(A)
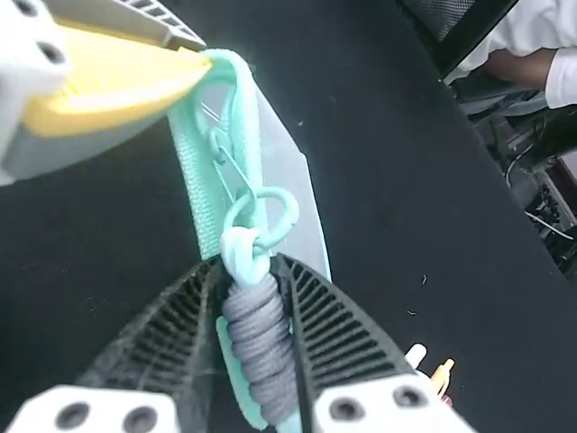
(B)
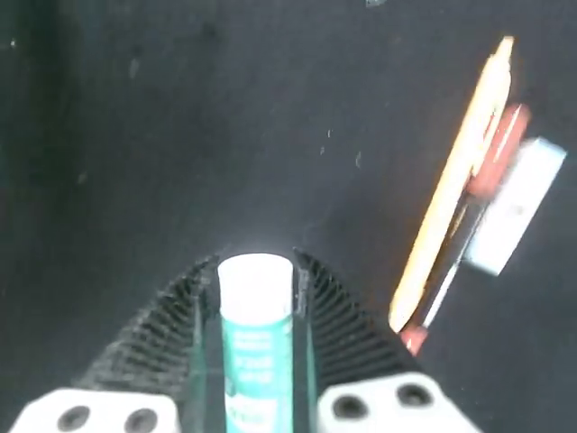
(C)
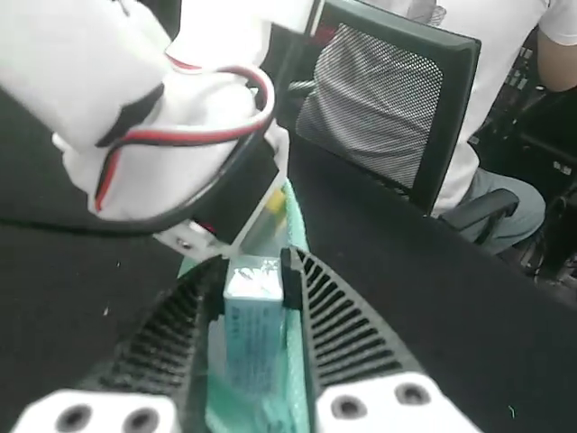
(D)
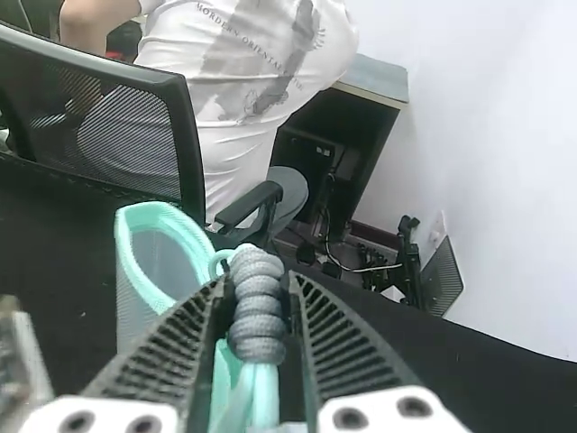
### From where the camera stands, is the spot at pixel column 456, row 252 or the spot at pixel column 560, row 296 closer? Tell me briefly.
The spot at pixel column 560, row 296 is closest.

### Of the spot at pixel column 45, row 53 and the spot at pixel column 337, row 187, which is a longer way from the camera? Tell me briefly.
The spot at pixel column 337, row 187, I'd say.

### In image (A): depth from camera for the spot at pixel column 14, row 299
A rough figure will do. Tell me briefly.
It's about 25 cm away.

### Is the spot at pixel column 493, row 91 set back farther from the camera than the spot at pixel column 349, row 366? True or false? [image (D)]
true

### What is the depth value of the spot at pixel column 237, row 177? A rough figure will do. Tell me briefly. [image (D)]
The depth is 77 cm.

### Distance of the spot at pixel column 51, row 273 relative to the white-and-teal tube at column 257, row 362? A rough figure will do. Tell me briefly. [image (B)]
It comes to 11 cm.

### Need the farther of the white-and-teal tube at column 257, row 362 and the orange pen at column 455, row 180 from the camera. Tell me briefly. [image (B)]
I'd go with the orange pen.

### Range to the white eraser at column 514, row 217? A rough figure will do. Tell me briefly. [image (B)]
Estimated at 19 cm.

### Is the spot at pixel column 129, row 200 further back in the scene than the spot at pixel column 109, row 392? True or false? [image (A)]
true

